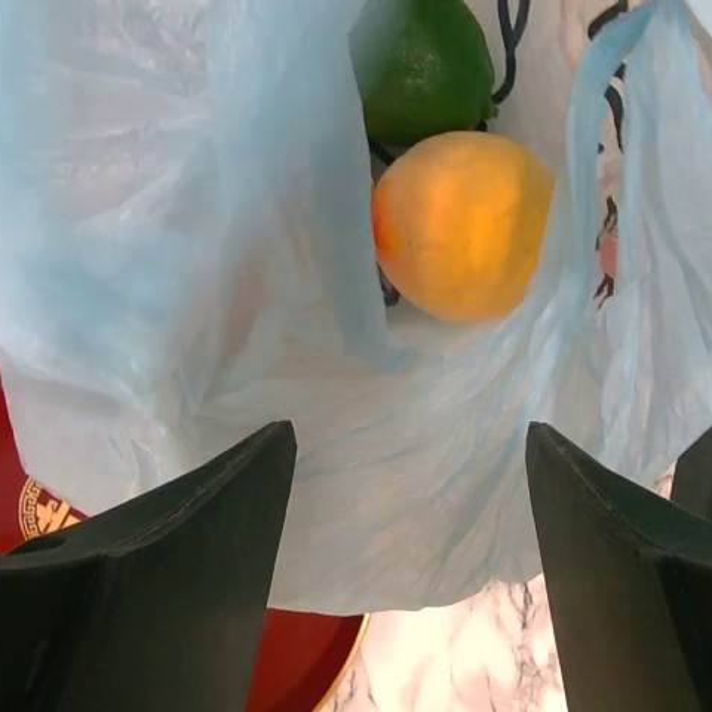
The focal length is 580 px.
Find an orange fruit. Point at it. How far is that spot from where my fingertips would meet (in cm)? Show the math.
Where the fingertips would meet: at (407, 436), depth ≈ 14.9 cm
Orange fruit: at (463, 203), depth ≈ 20.6 cm
Forward = object depth - fingertip depth = 20.6 - 14.9 = 5.7 cm
Right of the fingertips ≈ 1.7 cm
Down from the fingertips ≈ -7.5 cm
Straight-line distance = √(forward² + right² + down²) = √(5.7² + 1.7² + (-7.5)²) = 9.6 cm
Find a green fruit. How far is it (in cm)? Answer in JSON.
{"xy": [426, 80], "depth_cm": 22.1}
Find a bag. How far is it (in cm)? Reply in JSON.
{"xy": [166, 281], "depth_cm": 19.1}
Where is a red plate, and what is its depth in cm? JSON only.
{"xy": [2, 508], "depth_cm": 29.4}
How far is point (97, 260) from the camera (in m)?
0.188
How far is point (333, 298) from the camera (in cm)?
21.7
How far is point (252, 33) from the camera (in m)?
0.189
